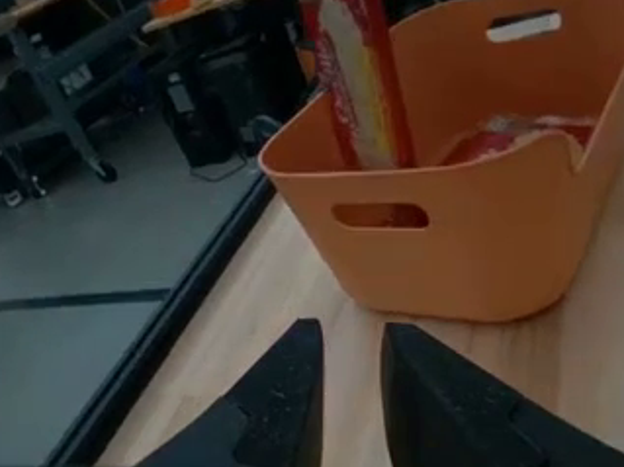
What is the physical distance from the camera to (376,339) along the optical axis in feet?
1.284

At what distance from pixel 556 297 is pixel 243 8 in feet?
9.213

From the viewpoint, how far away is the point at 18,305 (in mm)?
2613

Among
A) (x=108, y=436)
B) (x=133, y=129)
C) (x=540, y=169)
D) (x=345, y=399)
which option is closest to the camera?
(x=540, y=169)

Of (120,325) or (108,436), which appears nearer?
(108,436)

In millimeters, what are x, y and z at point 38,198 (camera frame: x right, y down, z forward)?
(-1630, -208, 3736)

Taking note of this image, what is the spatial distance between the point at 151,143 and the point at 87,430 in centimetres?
356.9

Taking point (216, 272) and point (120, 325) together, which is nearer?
point (216, 272)

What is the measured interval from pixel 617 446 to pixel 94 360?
2001mm

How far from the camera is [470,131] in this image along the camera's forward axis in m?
0.538

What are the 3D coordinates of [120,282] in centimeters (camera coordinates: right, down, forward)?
(-75.6, 19.3, 247.9)

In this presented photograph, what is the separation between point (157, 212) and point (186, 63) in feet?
2.367

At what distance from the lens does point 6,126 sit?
11.782ft

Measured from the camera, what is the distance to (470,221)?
0.312 metres

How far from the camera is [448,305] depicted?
1.195 feet

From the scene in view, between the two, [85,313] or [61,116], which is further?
[61,116]

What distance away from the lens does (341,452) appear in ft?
1.077

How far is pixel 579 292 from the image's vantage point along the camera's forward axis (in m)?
0.362

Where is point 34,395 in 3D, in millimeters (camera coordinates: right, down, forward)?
(-898, 525, 2017)

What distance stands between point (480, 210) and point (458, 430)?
0.248 meters

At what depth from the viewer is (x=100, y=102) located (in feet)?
12.285

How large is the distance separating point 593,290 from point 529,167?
4.25 inches

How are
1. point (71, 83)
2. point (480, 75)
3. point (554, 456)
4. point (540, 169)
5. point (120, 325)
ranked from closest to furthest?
point (554, 456)
point (540, 169)
point (480, 75)
point (120, 325)
point (71, 83)
